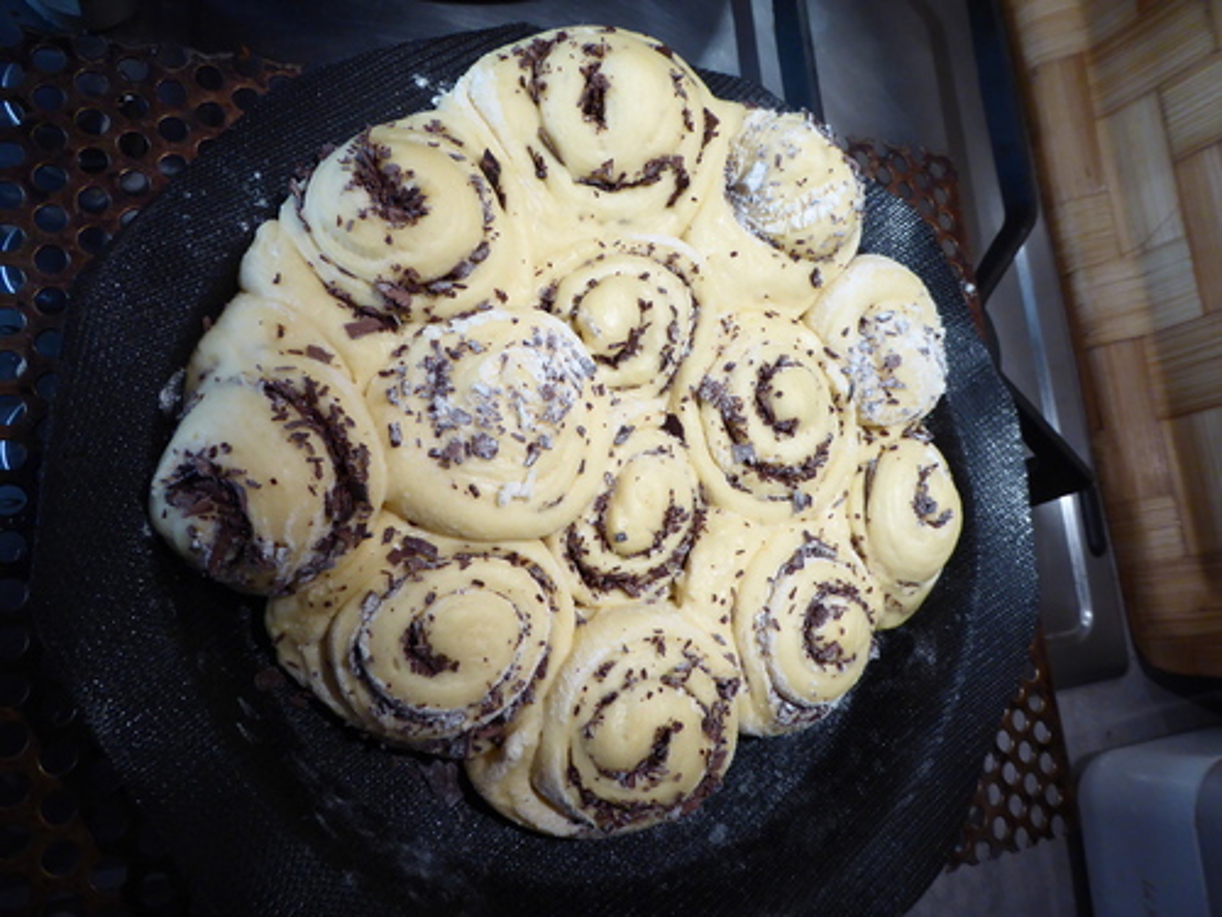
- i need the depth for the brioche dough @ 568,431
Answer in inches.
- That's 15.9 inches.
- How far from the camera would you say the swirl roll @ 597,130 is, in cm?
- It's about 41.6 centimetres away.
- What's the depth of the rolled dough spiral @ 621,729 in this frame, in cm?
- I'd say 40.4 centimetres.
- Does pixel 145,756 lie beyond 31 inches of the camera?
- no
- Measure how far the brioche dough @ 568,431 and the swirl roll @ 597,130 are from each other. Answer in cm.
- Approximately 9.3 centimetres.
